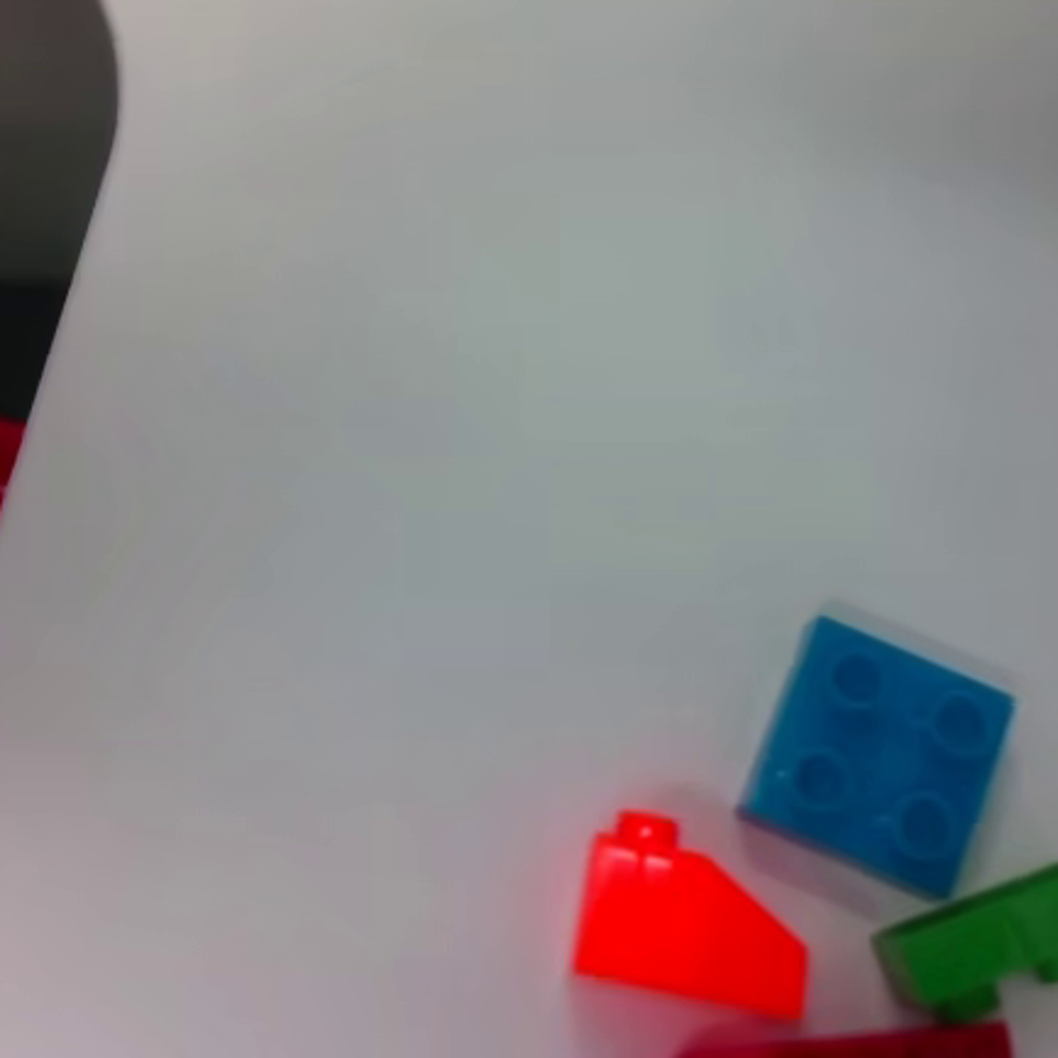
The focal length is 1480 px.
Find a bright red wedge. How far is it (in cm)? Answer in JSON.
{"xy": [685, 939], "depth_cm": 20.2}
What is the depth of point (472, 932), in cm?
21.3
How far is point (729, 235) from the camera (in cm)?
24.4
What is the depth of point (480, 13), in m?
0.253
